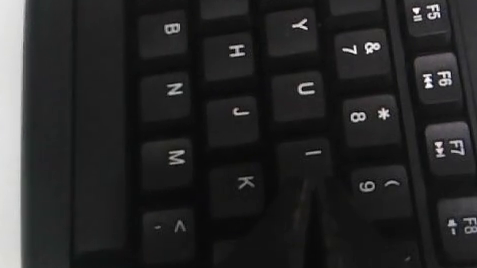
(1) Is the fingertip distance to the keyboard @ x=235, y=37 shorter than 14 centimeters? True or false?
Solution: True.
